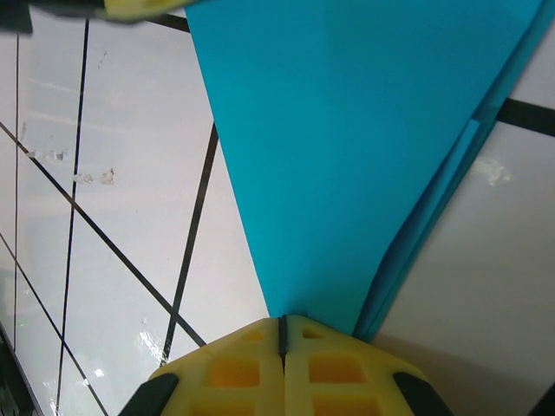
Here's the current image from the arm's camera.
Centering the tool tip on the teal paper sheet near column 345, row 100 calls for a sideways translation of 1.3 cm right.
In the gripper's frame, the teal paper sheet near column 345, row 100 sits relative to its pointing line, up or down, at 6.1 cm up.
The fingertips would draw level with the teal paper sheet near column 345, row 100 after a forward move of 1.1 cm.
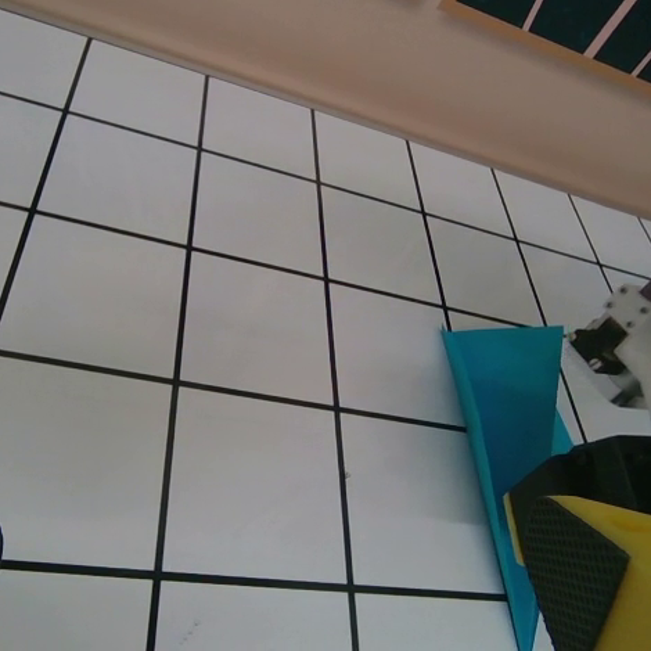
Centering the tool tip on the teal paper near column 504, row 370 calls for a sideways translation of 16.4 cm right.
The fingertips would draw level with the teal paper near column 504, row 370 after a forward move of 24.4 cm.
